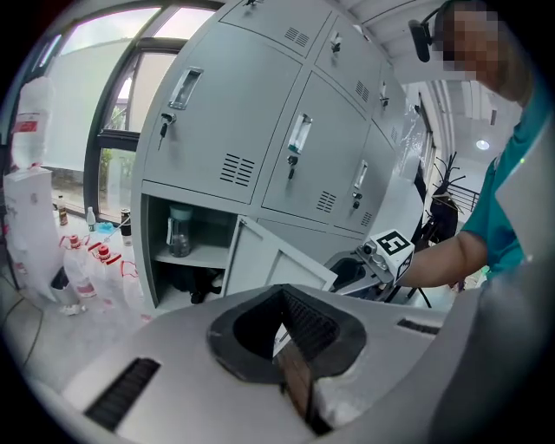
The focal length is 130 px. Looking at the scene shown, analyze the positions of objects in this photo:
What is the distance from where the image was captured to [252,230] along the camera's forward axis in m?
0.30

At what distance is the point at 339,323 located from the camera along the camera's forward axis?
0.05 m

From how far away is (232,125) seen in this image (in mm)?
242

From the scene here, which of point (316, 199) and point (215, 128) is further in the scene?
point (316, 199)

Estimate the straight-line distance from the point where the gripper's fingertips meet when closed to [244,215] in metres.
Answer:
0.25

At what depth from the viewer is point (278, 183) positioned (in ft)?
1.10

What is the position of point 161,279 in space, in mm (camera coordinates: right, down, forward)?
(-503, 258, 425)

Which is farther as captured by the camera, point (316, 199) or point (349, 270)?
point (316, 199)

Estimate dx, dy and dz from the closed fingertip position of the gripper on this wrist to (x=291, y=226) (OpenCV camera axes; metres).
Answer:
(0.033, -0.033, 0.292)

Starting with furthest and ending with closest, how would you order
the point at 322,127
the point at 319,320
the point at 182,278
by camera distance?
the point at 182,278, the point at 322,127, the point at 319,320

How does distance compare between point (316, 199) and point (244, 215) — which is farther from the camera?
point (316, 199)

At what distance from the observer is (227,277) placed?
375mm

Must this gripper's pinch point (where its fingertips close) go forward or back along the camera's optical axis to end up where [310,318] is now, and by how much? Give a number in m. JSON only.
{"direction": "back", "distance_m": 0.044}

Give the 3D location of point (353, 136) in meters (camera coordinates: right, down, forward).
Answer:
(0.254, -0.284, 0.365)

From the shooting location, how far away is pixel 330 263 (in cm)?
25.8

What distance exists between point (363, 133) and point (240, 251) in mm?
576

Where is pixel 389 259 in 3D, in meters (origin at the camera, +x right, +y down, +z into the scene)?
(0.200, 0.072, 0.189)

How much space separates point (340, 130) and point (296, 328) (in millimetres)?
479

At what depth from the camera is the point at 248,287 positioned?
0.31 metres

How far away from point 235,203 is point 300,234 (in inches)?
9.09

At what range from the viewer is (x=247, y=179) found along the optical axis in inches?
11.86

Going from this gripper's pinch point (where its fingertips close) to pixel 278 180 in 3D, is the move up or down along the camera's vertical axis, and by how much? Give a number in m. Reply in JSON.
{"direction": "up", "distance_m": 0.156}

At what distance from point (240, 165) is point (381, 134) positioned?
59.2cm

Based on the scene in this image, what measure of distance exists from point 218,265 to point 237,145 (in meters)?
0.39

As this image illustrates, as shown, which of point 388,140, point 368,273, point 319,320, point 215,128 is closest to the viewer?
point 319,320

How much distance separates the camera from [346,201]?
456 millimetres

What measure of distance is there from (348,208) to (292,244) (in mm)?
261
